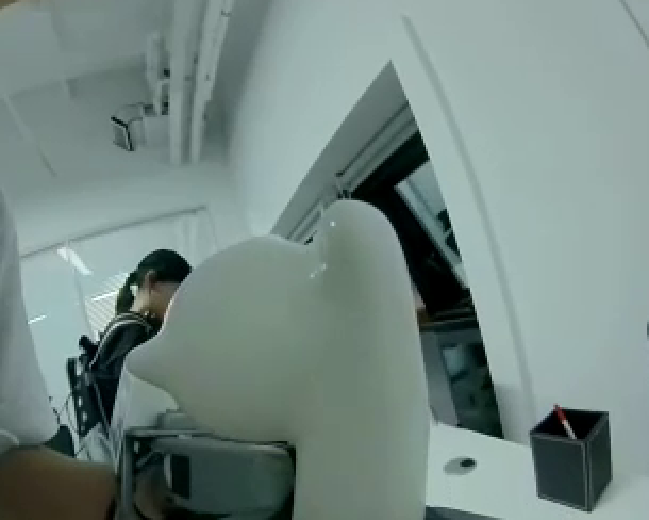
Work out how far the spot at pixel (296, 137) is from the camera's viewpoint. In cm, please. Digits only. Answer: 154.1
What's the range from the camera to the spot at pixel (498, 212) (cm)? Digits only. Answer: 69.7
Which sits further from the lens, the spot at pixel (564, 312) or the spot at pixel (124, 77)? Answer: spot at pixel (124, 77)
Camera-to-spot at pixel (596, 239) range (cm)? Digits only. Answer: 49.8
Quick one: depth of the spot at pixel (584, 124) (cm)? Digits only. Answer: 49.5
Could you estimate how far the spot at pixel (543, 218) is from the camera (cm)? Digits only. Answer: 59.7
